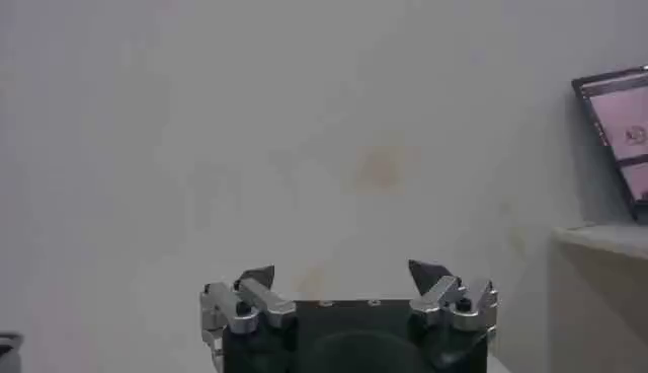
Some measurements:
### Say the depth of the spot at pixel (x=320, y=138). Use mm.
590

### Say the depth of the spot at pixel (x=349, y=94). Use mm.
592

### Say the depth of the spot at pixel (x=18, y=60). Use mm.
539

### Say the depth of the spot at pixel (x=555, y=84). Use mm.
630

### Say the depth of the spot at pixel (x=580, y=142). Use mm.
638

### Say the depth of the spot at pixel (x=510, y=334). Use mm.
633

